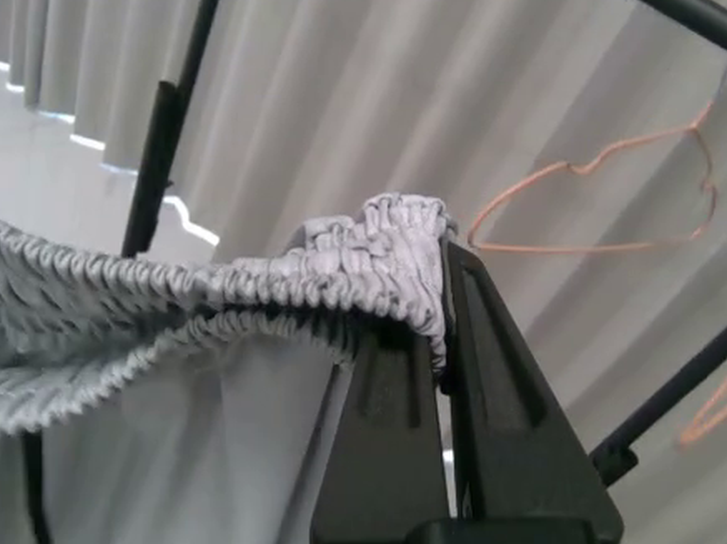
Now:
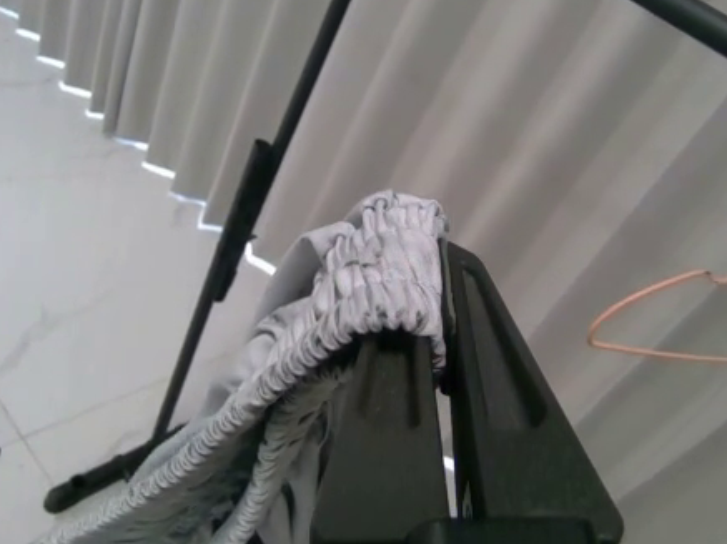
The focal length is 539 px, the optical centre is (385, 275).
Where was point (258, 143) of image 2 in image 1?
[162, 85]
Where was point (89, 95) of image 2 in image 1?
[7, 68]
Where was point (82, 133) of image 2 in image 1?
[2, 106]
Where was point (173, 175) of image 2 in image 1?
[103, 146]
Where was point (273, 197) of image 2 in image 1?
[206, 160]
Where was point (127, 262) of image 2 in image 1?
[59, 233]
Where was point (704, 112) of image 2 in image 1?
[604, 43]
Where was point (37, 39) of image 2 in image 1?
out of view
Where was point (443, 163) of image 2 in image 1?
[368, 112]
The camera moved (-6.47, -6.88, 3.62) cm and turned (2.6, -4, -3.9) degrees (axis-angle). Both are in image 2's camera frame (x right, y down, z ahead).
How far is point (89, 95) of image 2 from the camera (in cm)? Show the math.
In image 1: (7, 68)
Lens distortion: too large to triangulate
Depth ≈ 201.0 cm
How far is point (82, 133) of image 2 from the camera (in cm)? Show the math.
In image 1: (2, 106)
Lens distortion: small
Without the rotation = (2, 106) rotated by (-2.6, 4, 3.9) degrees = (71, 116)
Parallax in y = 116 - 133 = -17 px
Pixels from centre = 116 - 275 = -159 px
Depth = (focal length · move down - pixels from centre · move ahead) / parallax = (539 · (-6.88) - (-159) · 3.62) / (-17) = (-3708.32 - (-575.58)) / (-17) = -3132.74 / (-17) = 184.3 cm
